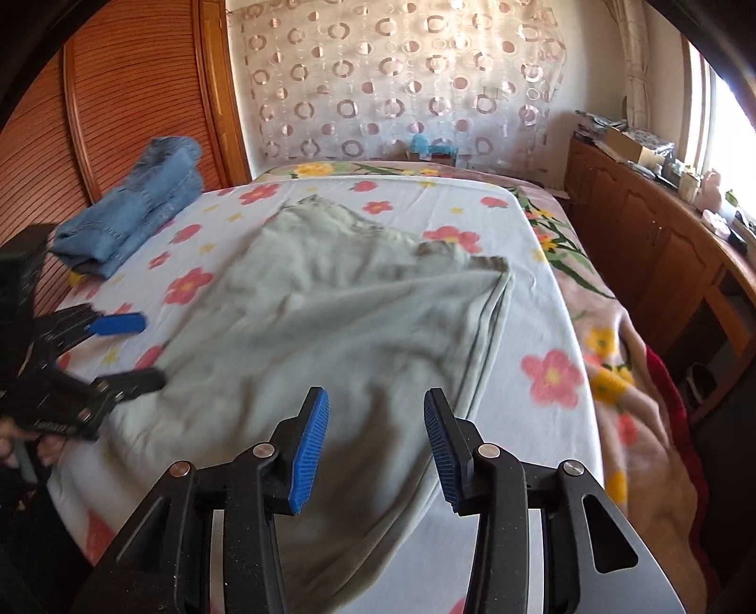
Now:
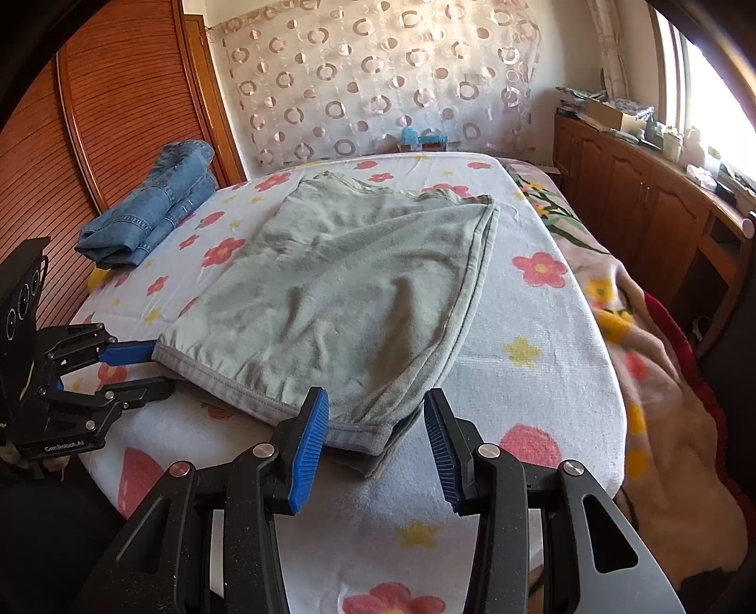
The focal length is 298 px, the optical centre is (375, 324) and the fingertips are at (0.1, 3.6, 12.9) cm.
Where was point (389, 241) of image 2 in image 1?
[372, 321]
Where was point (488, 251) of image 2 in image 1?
[494, 348]
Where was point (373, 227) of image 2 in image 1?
[355, 295]
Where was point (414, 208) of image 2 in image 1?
[410, 268]
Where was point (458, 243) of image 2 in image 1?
[458, 337]
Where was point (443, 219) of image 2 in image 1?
[444, 294]
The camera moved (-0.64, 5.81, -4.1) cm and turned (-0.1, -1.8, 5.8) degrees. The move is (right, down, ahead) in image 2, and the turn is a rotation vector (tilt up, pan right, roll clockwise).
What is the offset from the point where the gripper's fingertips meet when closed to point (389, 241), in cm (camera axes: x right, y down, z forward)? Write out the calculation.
Same point in image 1: (372, 321)
Lens distortion: small
Without the rotation = (372, 321) rotated by (0.1, 1.8, -5.8) degrees = (381, 320)
Parallax in y = 320 - 241 = 79 px
Pixels from centre = 320 - 324 = -4 px
Depth = (focal length * move down - pixels from centre * move ahead) / parallax = (298 * 5.81 - (-4) * (-4.1)) / 79 = (1731.38 - 16.4) / 79 = 1714.98 / 79 = 21.7 cm
Right of the camera ≈ 1.1 cm
Down from the camera ≈ -6.2 cm
Offset = (right, down, depth) - fingertips = (1.1, -6.2, 21.7) - (0.1, 3.6, 12.9) = (1.0, -9.8, 8.8) cm
Between the fingers? no
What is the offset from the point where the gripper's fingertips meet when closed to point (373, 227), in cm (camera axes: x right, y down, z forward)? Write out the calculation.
Same point in image 1: (355, 295)
Lens distortion: small
Without the rotation = (355, 295) rotated by (0.1, 1.8, -5.8) degrees = (362, 296)
Parallax in y = 296 - 227 = 69 px
Pixels from centre = 296 - 324 = -28 px
Depth = (focal length * move down - pixels from centre * move ahead) / parallax = (298 * 5.81 - (-28) * (-4.1)) / 69 = (1731.38 - 114.8) / 69 = 1616.58 / 69 = 23.4 cm
Right of the camera ≈ -0.2 cm
Down from the camera ≈ -8.0 cm
Offset = (right, down, depth) - fingertips = (-0.2, -8.0, 23.4) - (0.1, 3.6, 12.9) = (-0.3, -11.6, 10.5) cm
Between the fingers? no
